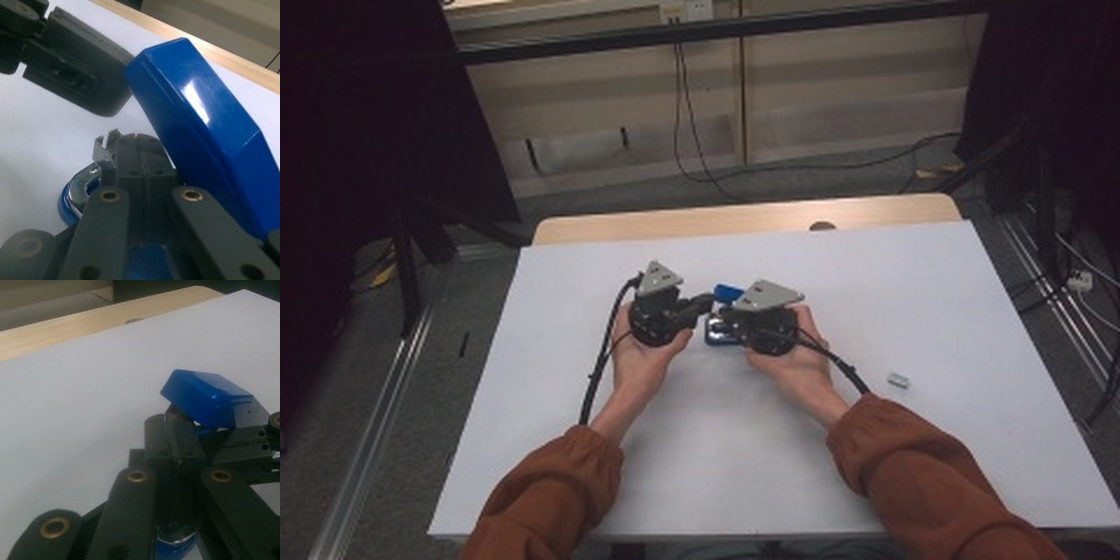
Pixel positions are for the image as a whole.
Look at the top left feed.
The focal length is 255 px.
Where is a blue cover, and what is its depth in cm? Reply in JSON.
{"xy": [211, 140], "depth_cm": 6.8}
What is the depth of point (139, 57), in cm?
8.2
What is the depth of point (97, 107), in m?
0.10
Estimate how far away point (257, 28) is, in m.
1.14
